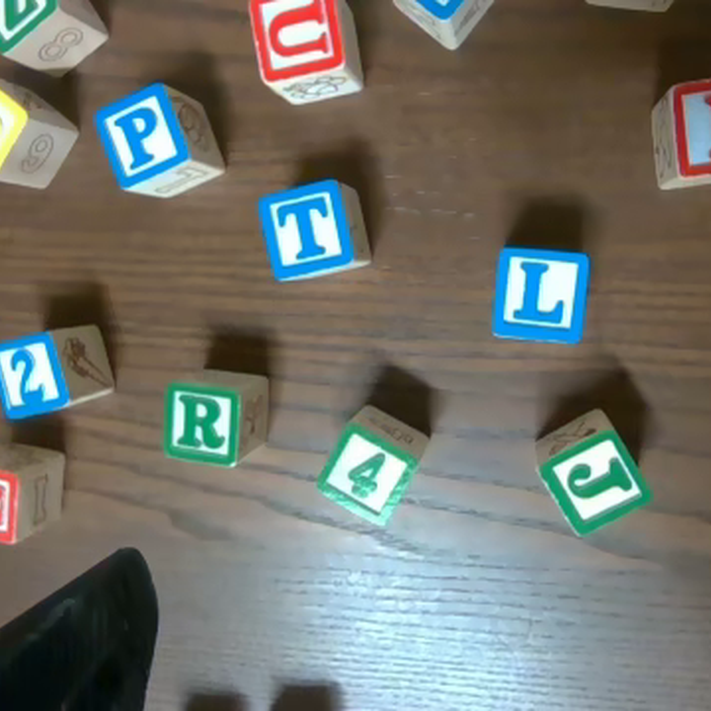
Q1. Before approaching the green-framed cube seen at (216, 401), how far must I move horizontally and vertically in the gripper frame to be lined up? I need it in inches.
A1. Left by 3.0 inches / down by 1.8 inches

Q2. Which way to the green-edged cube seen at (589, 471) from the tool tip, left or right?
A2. Right

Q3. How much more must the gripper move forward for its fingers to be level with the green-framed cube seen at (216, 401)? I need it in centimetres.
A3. 13.7 centimetres

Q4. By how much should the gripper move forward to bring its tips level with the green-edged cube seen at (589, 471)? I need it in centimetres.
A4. 11.3 centimetres

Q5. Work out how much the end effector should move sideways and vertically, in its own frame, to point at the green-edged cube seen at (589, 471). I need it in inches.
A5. Right by 2.3 inches / down by 2.3 inches

